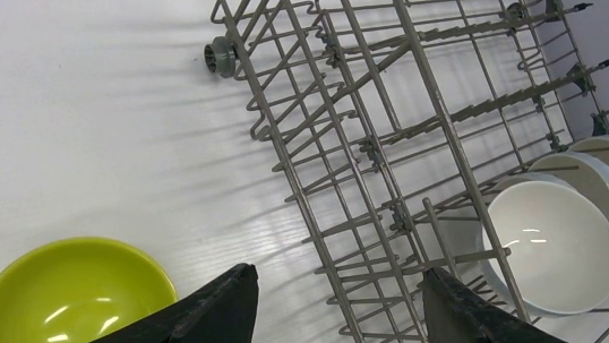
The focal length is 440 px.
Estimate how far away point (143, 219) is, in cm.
36.0
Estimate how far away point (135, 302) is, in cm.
31.7
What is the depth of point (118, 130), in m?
0.363
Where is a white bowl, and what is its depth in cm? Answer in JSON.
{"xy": [565, 262], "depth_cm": 37.3}
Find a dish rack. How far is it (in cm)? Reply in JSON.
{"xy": [344, 59], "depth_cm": 44.4}
